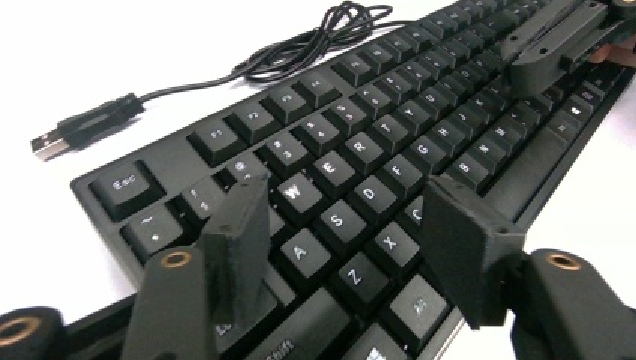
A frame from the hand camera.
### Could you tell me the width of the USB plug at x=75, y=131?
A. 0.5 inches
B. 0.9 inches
A

